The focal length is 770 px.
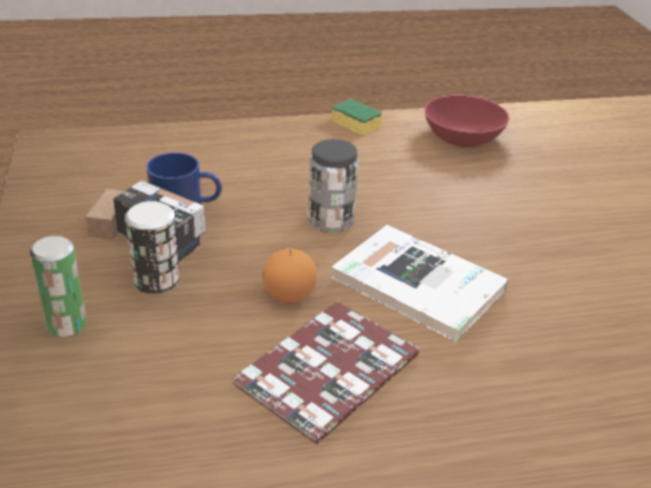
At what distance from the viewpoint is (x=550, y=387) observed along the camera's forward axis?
38.87 inches

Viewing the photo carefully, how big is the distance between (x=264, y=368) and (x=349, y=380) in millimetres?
108

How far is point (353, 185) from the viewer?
120.2 centimetres

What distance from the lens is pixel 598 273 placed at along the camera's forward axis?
1.187 m

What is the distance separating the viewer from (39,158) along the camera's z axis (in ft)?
4.587

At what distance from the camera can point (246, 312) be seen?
107.7 centimetres

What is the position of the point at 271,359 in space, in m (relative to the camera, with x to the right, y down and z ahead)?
(-0.070, 0.149, 0.989)

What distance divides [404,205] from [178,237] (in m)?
0.401

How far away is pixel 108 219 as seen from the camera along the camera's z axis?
1.180 meters

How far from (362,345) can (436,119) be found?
67.4 centimetres

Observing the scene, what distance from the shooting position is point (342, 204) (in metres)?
1.208

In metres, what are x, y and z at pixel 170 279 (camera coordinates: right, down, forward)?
(-0.222, 0.051, 1.091)

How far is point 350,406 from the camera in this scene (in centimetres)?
93.0

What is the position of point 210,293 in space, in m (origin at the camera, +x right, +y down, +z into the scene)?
(-0.167, 0.071, 1.108)

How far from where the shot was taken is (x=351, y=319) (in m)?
1.059

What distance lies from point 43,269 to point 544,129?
104.5 cm

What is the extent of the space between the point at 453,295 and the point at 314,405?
0.281 m

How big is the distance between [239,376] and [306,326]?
0.417ft
